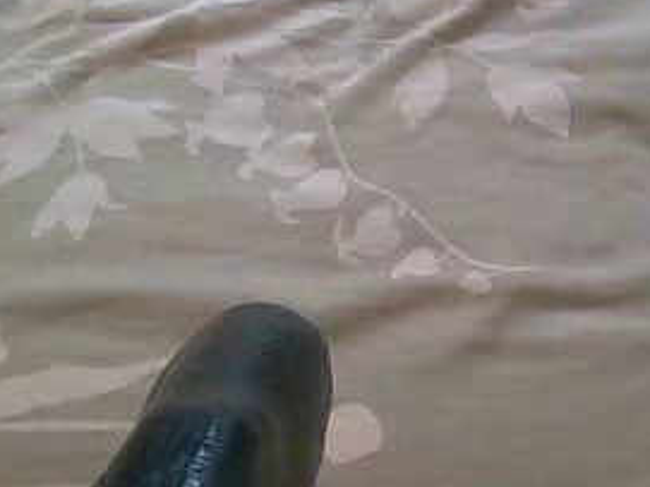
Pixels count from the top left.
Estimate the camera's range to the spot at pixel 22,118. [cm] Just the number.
39.2

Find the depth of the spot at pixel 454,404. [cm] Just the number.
29.7

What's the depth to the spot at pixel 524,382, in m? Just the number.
0.297

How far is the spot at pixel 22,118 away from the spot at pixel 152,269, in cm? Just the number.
9.2

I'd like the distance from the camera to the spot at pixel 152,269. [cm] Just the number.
34.4

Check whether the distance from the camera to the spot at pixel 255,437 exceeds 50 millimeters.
yes

